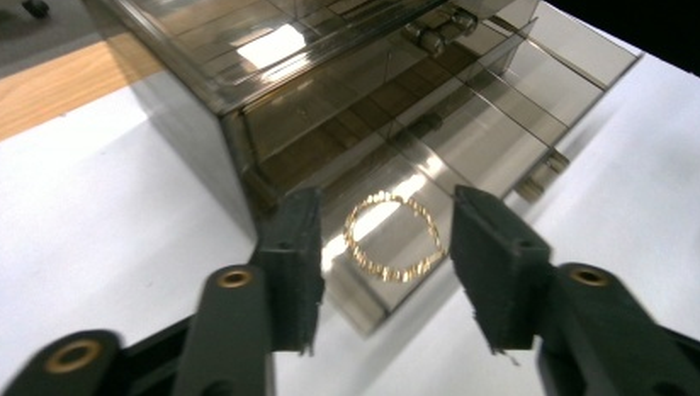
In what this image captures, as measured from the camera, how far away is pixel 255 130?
12.7cm

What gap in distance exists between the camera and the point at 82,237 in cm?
19.9

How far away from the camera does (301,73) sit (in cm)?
12.4

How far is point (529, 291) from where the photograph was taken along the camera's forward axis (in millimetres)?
73

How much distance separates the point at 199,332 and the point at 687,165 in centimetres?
32.3

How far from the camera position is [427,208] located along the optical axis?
22.2cm

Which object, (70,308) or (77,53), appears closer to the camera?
(70,308)

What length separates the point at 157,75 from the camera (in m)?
0.142

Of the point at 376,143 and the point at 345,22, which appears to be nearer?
the point at 345,22

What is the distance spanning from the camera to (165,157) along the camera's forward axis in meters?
0.230

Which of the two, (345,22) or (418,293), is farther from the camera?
(418,293)

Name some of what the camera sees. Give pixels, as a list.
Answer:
- gold bead bracelet (395, 238)

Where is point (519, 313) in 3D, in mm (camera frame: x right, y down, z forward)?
(34, 24, 75)

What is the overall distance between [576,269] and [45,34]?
66.88 inches

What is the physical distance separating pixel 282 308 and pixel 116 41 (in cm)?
16.2

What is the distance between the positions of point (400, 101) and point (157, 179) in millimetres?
151

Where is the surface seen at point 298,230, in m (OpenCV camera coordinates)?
(-0.011, 0.007, 0.079)

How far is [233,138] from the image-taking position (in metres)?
0.121
